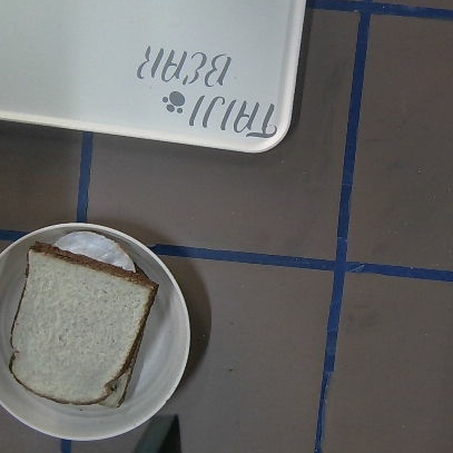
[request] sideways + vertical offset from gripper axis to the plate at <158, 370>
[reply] The in-plane displacement from the gripper axis to the plate at <158, 370> amounts to 6 inches to the left and 4 inches down.
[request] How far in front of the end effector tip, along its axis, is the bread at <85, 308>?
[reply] The forward offset of the bread at <85, 308> from the gripper's fingertips along the tool axis is 11 inches.
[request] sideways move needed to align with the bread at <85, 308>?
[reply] The side offset from the fingertips to the bread at <85, 308> works out to 8 inches to the left.
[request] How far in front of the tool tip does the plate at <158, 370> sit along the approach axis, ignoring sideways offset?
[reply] Along the gripper's pointing direction, the plate at <158, 370> lies ahead of the fingertips by 12 inches.
